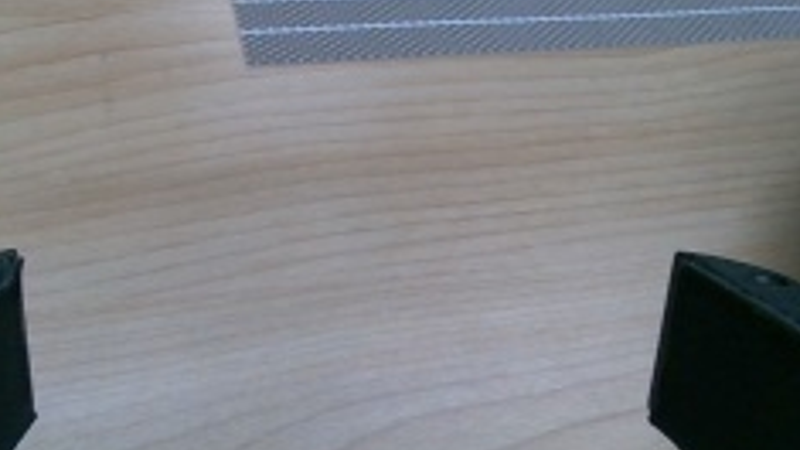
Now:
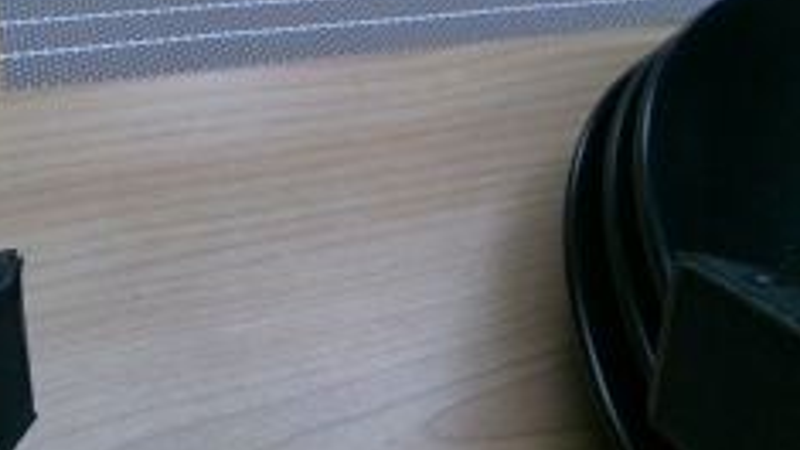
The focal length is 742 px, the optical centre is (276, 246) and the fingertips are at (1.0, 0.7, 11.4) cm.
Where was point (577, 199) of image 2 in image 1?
out of view
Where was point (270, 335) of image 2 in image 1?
[529, 325]
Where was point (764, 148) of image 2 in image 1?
out of view
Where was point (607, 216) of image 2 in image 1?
out of view
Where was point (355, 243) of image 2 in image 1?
[605, 239]
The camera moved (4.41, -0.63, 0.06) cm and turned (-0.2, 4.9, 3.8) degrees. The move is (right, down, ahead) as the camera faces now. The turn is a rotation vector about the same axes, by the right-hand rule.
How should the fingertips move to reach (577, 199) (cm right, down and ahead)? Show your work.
Match in image 1: out of view, so can't triangulate
Depth ≈ 16.3 cm
Right of the camera = (x - centre x) · depth / focal length = (577 - 276) · 16.3 / 742 = 6.6 cm
Down from the camera = (y - centre y) · depth / focal length = (199 - 246) · 16.3 / 742 = -1.0 cm
From the fingertips = (right, down, depth) - fingertips = (6.6, -1.0, 16.3) - (1.0, 0.7, 11.4) = (5.6, -1.7, 4.9) cm
Is that point where the fingertips would close? no
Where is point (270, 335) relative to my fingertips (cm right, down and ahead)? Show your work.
Match in image 1: (529, 325)
Lens distortion: small
Without the rotation = (529, 325) rotated by (0.2, -4.9, -3.8) degrees = (464, 306)
Parallax in x = 464 - 270 = 194 px
Pixels from centre = 464 - 276 = 188 px
Depth = (focal length · move right - pixels from centre · move ahead) / parallax = (742 · 4.41 - 188 · 0.06) / 194 = (3272.22 - 11.28) / 194 = 3260.94 / 194 = 16.8 cm
Right of the camera = (x - centre x) · depth / focal length = (270 - 276) · 16.8 / 742 = -0.1 cm
Down from the camera = (y - centre y) · depth / focal length = (335 - 246) · 16.8 / 742 = 2.0 cm
From the fingertips = (right, down, depth) - fingertips = (-0.1, 2.0, 16.8) - (1.0, 0.7, 11.4) = (-1.1, 1.3, 5.4) cm
Is that point where the fingertips would close? no
